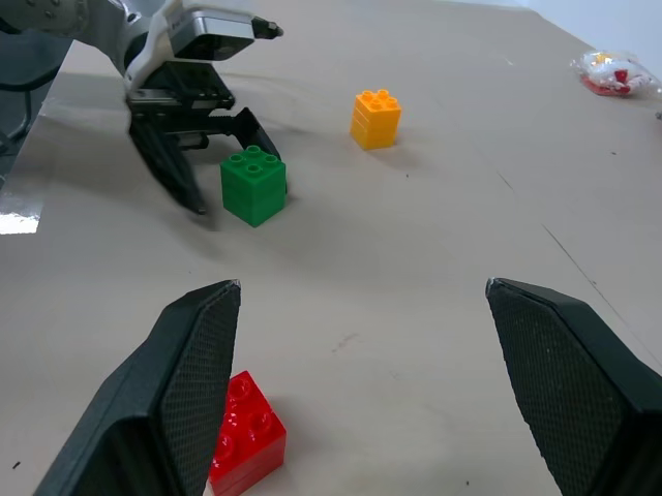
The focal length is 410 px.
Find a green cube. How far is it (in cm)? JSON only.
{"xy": [253, 186], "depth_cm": 25.9}
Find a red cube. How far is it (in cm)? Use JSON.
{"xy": [249, 454], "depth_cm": 14.6}
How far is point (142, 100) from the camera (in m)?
0.261
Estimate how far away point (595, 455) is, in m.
0.063
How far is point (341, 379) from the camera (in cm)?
20.6
